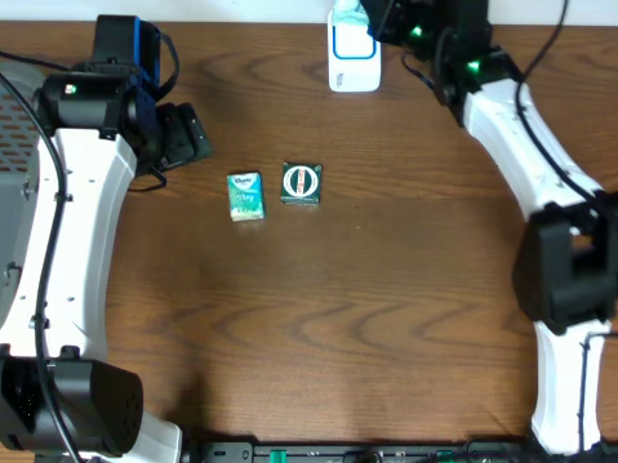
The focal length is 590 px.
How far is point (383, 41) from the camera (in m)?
0.761
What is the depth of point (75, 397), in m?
0.399
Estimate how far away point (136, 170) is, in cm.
65.6
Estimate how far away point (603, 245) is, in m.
0.571
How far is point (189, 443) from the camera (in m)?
0.720
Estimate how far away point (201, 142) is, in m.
0.686
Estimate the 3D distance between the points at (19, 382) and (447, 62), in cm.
53.8
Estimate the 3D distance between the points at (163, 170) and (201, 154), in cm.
4.8
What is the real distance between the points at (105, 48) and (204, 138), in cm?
17.0
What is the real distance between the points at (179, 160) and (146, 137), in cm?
13.2
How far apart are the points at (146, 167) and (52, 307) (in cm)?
25.9
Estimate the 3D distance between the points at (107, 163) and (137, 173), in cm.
19.9
